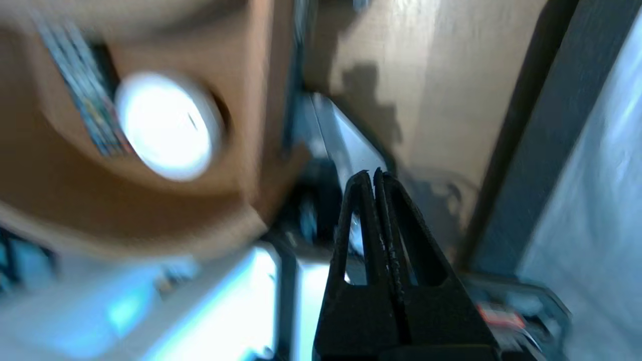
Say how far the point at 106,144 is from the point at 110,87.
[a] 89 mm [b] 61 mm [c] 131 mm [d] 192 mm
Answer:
b
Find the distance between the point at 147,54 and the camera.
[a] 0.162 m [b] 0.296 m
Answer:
b
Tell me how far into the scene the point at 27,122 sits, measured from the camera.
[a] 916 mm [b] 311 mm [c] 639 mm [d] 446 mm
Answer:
b
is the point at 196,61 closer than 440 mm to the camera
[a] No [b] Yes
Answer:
b
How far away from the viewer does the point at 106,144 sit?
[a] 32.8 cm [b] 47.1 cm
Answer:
a
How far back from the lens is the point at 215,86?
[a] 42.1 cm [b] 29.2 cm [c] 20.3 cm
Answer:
b
